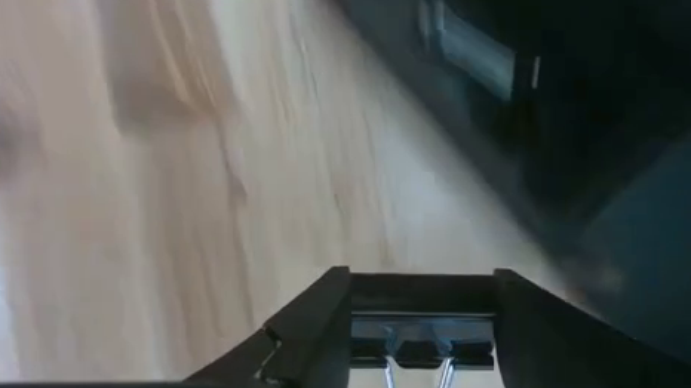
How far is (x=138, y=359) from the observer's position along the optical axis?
156mm

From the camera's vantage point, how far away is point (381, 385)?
0.15 m

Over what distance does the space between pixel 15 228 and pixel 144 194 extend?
42mm

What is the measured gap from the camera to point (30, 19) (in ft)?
0.51

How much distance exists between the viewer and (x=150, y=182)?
0.507 feet

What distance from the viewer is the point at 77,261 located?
15.6cm

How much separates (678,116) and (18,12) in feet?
0.68

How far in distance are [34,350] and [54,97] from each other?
0.08 meters

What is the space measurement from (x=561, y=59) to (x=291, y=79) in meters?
0.08

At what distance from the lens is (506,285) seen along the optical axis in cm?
9.3

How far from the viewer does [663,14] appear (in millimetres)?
143

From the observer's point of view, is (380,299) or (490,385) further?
(490,385)

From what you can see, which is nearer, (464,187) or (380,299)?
(380,299)

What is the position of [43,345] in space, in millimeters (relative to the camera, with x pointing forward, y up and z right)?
(157, -48, -96)

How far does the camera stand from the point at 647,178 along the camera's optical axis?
14.5 centimetres

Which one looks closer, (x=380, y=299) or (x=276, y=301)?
(x=380, y=299)

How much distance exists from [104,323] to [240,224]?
0.05 metres

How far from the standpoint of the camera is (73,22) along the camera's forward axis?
0.505 ft

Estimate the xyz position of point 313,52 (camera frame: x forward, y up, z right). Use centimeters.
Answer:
(15.2, 4.4, -1.0)

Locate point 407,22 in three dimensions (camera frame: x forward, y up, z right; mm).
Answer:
(147, 52, 19)

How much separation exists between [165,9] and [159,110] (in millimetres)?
31
